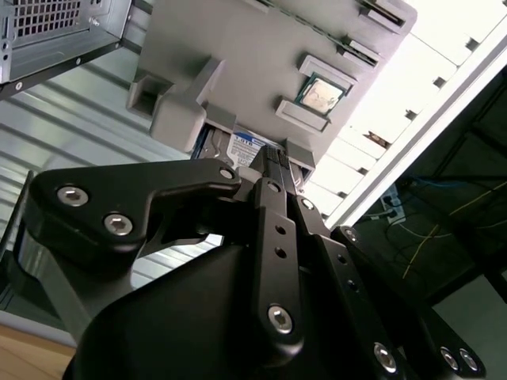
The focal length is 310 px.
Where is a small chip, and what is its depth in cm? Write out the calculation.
Pixel: (321, 96)
Endpoints: (306, 89), (336, 103)
Apparent size = √((336 − 306)² + (103 − 89)²) = 33 px
True size ≈ 3.3 cm
Distance = focal length × true size / apparent size = 310 × 3.3 / 33 = 31.0 cm
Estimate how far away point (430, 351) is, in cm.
8.0
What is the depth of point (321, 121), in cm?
32.3
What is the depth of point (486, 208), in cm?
129.1
